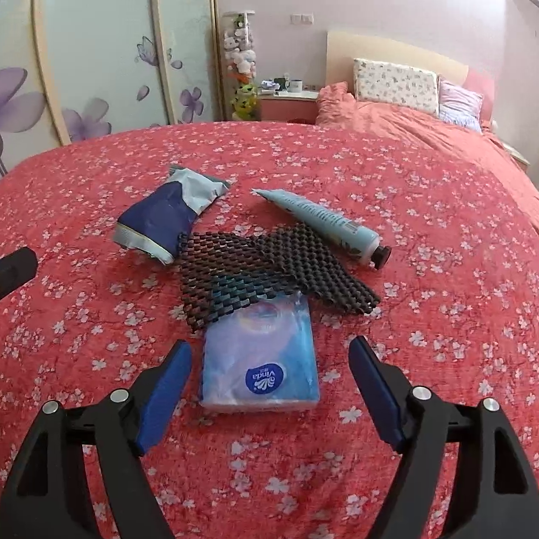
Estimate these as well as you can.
[request] Suppose a sound pulse were emitted from the camera. Which would it hit sooner, the blue tissue pack or the light blue tube?
[A] the light blue tube
[B] the blue tissue pack
[reply] B
[request] Sweeping the crumpled navy wrapper away from the blue tissue pack means moving it which way in the image, left or right?
[A] right
[B] left
[reply] B
[request] Of the blue tissue pack or the crumpled navy wrapper, which one would someone be wrong to call the one on the right in this photo?
[A] the crumpled navy wrapper
[B] the blue tissue pack
[reply] A
[request] Suppose a radar at the camera lens pinged once. Would the echo off the blue tissue pack arrive before the echo off the light blue tube?
[A] no
[B] yes
[reply] B
